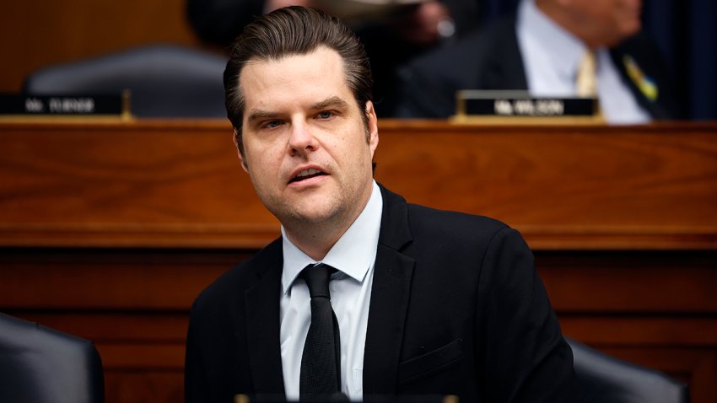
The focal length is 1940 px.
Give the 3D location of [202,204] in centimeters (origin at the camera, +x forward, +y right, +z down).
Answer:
(419, -34, 1)

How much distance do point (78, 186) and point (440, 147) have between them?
80 cm

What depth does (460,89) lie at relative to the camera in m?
5.43

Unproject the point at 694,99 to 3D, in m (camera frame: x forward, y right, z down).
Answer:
(6.92, 1.20, -0.37)

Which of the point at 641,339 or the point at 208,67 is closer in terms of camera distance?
the point at 641,339

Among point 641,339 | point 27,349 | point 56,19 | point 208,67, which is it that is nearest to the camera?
point 27,349

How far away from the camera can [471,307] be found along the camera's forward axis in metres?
2.76

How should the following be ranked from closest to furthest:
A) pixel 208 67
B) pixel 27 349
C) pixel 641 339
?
pixel 27 349 < pixel 641 339 < pixel 208 67

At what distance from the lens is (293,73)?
2754 mm

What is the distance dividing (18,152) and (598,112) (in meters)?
1.28

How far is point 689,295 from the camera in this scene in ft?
13.0

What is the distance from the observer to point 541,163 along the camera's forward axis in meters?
4.13

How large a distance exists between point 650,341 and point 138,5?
14.2 ft

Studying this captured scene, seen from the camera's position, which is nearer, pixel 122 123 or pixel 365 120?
pixel 365 120

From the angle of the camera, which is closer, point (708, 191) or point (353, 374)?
point (353, 374)

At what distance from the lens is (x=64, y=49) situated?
7.92 metres

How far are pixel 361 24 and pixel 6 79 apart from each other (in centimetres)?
223

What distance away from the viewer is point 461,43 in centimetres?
570

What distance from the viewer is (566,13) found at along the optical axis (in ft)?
18.9

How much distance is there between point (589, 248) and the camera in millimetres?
4012

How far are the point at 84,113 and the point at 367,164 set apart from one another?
1.66 meters

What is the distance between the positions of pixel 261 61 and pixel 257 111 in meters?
0.09

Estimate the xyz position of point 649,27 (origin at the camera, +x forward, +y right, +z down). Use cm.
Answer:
(701, 105, -63)
